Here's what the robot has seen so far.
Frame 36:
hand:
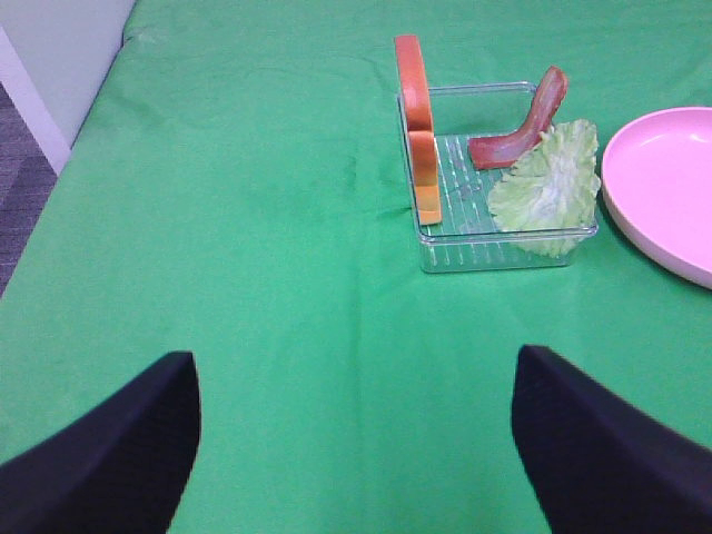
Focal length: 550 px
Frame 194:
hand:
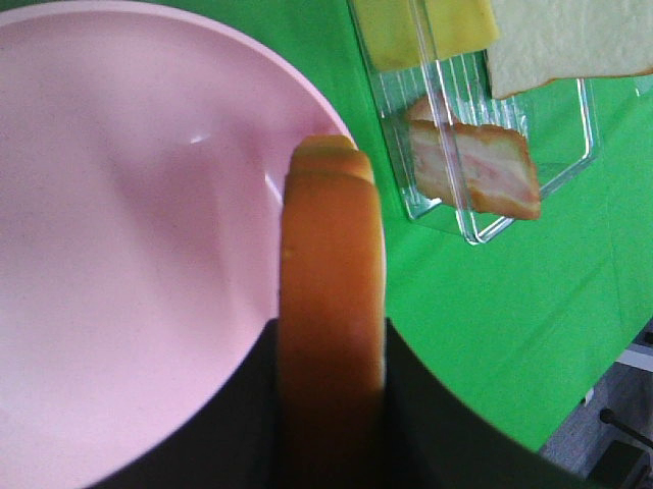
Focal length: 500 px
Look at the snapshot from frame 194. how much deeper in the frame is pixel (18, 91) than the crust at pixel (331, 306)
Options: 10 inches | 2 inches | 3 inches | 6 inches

3 inches

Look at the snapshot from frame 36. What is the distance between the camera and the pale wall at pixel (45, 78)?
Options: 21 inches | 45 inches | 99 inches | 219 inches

21 inches

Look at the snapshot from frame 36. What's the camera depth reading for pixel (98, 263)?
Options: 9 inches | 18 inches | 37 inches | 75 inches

18 inches

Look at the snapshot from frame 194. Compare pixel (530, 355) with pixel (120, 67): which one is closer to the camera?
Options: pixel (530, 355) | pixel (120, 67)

pixel (120, 67)

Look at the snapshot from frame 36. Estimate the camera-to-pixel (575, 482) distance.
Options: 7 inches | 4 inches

4 inches

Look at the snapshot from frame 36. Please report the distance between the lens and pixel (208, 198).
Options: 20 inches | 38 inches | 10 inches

20 inches

